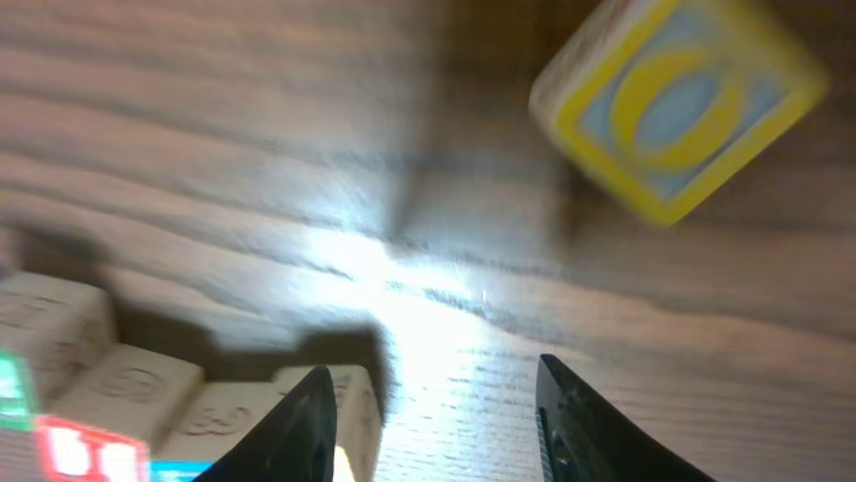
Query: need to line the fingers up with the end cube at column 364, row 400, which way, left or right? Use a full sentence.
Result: Relative to my fingers, the end cube at column 364, row 400 is on my left.
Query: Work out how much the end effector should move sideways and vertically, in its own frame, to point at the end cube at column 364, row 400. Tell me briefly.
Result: Shift 0.7 inches to the left and 1.1 inches down.
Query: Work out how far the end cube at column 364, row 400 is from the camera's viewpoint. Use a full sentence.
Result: From the lens, the end cube at column 364, row 400 is about 5.1 inches away.
